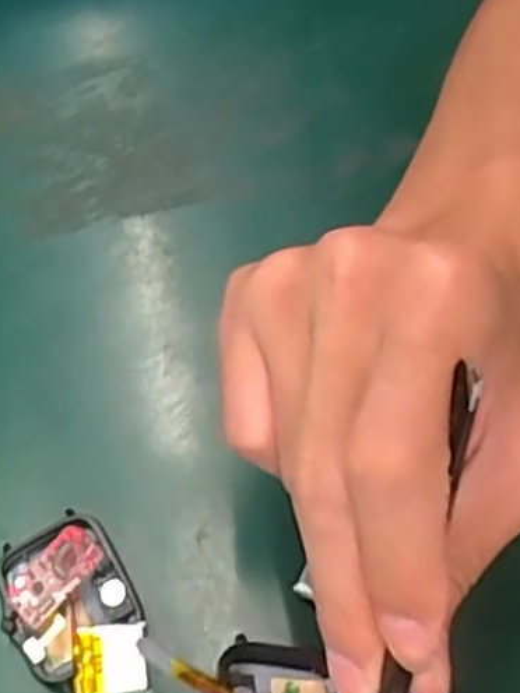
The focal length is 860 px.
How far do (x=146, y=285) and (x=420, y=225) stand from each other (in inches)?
4.42

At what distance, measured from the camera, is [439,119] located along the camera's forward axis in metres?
0.33

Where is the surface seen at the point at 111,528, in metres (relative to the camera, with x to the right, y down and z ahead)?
(-0.050, 0.059, 0.291)

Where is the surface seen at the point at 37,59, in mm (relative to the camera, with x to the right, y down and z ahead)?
(-111, -143, 407)

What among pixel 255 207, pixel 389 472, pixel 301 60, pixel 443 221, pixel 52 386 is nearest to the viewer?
pixel 389 472

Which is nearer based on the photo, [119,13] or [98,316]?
[98,316]

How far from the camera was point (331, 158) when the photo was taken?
37.6cm

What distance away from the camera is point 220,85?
39.7 centimetres

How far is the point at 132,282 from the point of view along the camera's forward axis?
34.2 centimetres

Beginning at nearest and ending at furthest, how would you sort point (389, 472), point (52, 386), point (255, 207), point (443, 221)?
point (389, 472) < point (443, 221) < point (52, 386) < point (255, 207)

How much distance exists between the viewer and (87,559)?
0.28m

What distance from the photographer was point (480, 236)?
10.87 inches

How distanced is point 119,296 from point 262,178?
0.275 ft

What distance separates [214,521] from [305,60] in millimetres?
223

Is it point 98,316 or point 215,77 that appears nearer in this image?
point 98,316

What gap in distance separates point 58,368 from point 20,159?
0.361ft

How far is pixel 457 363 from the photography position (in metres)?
0.19

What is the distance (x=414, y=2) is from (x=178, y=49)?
0.383 ft

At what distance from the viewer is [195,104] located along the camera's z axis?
1.277 ft

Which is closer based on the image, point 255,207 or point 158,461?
point 158,461

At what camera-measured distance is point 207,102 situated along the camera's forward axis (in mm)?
392

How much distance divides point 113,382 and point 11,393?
0.123 ft

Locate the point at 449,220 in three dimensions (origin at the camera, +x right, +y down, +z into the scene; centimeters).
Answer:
(5.9, -4.1, 28.2)
